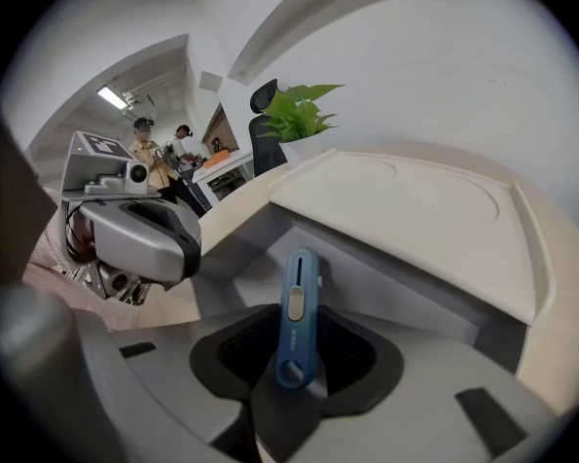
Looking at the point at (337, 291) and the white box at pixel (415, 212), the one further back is the point at (337, 291).
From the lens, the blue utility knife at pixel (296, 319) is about 9.8 cm away.
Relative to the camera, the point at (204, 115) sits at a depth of 210.4 cm.
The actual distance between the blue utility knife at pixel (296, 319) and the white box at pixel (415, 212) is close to 11.9 cm.
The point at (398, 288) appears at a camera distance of 10.7 cm.
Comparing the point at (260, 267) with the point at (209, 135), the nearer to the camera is the point at (260, 267).
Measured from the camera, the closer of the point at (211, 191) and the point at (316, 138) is the point at (316, 138).
